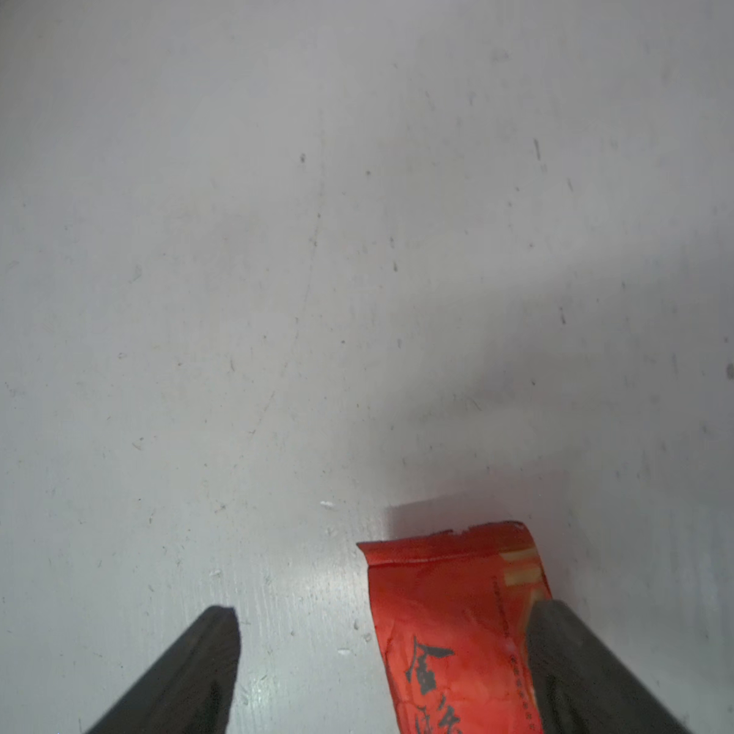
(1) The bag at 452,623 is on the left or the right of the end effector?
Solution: right
